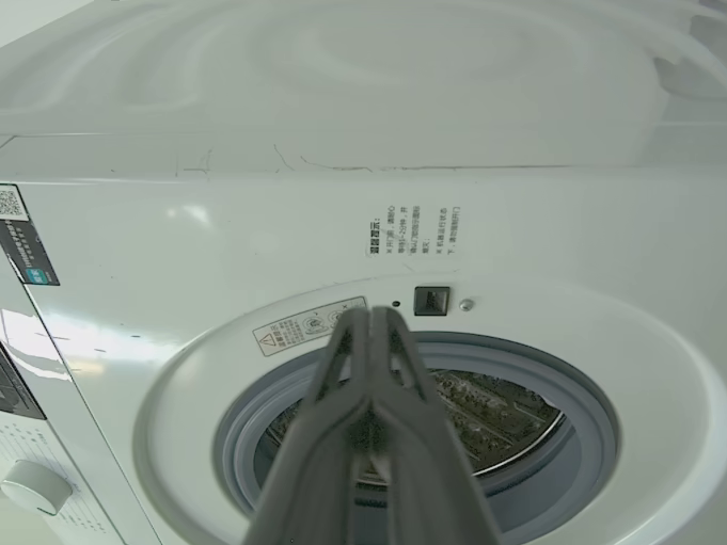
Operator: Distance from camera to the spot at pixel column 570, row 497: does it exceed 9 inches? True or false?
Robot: True.
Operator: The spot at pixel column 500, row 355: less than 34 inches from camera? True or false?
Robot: True.
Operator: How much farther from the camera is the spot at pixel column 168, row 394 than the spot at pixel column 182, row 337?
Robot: Roughly 2.2 inches.
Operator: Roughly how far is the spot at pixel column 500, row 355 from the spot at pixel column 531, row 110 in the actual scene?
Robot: About 6.3 inches, straight-line.
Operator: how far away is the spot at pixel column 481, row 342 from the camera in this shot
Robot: Somewhere near 14.0 inches.
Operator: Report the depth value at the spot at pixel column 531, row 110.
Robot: Estimated at 12.7 inches.
